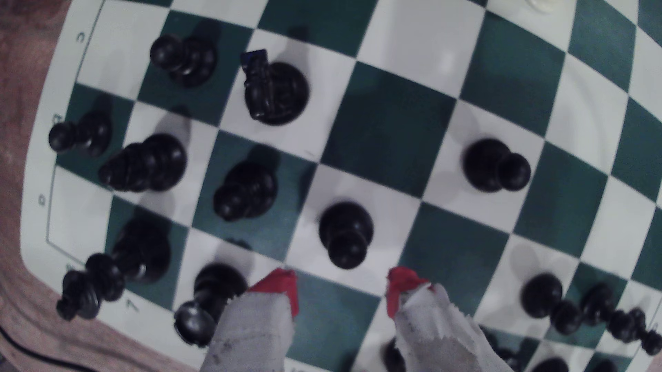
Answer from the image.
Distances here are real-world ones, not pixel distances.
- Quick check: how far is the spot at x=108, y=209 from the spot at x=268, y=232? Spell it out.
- sixty-eight millimetres
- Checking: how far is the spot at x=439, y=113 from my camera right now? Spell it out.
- one hundred thirty-nine millimetres
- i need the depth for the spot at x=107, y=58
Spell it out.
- one hundred thirty-four millimetres
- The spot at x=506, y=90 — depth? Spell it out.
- one hundred thirty-eight millimetres
